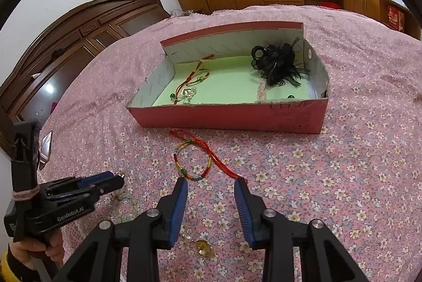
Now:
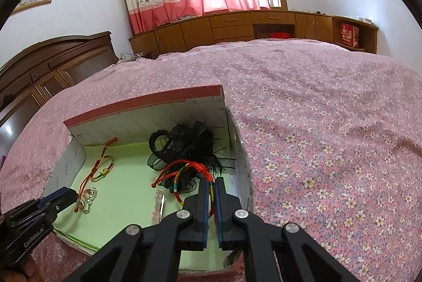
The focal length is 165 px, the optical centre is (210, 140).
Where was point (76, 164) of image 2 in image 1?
[167, 77]
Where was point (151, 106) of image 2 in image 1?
[252, 30]
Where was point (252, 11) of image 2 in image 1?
out of view
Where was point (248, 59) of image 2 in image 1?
[306, 18]
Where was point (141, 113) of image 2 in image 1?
[243, 34]
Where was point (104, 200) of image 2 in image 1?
[206, 94]
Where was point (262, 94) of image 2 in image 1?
[321, 42]
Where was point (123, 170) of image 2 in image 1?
[220, 76]
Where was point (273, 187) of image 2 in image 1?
[335, 87]
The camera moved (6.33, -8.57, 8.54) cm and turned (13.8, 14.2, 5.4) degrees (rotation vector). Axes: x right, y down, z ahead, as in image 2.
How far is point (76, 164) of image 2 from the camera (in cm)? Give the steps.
In image 1: (167, 77)
Lens distortion: too large to triangulate
Depth ≈ 22.3 cm
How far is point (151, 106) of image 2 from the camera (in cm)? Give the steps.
In image 1: (252, 30)
Lens distortion: too large to triangulate
Depth ≈ 18.1 cm
